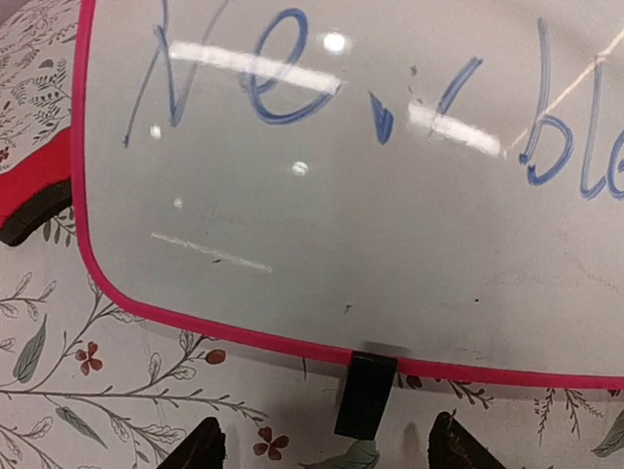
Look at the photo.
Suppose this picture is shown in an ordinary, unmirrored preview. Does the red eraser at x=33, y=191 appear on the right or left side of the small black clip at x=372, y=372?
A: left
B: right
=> A
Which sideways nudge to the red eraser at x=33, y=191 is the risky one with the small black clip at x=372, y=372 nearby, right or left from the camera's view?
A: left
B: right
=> B
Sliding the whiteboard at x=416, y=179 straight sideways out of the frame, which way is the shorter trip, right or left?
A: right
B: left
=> A
